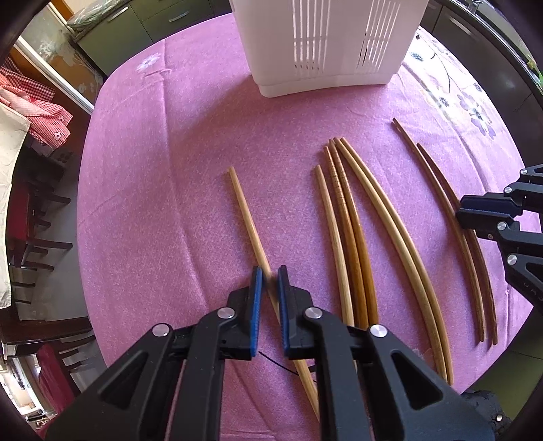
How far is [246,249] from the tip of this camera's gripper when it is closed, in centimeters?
2.3

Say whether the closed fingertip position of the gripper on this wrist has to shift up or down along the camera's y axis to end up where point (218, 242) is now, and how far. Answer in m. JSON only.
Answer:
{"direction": "up", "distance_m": 0.021}

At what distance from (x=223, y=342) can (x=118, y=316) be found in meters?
0.138

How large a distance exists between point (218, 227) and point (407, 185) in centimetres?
14.1

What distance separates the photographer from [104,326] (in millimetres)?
134

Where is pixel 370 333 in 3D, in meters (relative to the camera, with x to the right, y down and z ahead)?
(0.038, 0.041, 0.063)

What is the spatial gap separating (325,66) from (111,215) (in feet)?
0.726

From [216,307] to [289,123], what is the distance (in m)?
0.144

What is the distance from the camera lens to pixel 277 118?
0.493ft

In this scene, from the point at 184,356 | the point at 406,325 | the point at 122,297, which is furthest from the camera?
the point at 122,297

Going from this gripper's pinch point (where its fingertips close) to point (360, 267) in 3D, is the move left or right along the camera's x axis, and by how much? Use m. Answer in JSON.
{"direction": "right", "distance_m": 0.059}

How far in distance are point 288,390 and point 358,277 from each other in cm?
9.5

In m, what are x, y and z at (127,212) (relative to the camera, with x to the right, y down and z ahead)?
(-0.123, -0.008, 0.151)

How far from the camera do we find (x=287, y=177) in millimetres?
140

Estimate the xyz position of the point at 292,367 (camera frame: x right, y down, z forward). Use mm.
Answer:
(16, 99, 117)

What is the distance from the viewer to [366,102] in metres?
0.146

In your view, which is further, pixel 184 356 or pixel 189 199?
pixel 189 199

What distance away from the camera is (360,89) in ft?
0.489

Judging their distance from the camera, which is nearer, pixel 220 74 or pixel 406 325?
pixel 406 325

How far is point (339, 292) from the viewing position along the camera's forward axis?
123 mm

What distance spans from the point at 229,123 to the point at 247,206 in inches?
2.91

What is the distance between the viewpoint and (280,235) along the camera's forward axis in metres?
0.133

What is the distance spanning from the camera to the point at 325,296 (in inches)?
4.85

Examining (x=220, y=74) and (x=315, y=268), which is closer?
(x=315, y=268)

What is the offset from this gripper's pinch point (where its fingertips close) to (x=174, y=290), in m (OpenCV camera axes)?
(-0.068, 0.014, 0.003)

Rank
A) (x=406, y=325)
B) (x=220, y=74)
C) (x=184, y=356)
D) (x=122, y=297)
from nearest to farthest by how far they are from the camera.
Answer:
1. (x=184, y=356)
2. (x=406, y=325)
3. (x=122, y=297)
4. (x=220, y=74)

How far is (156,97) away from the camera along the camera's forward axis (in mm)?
176
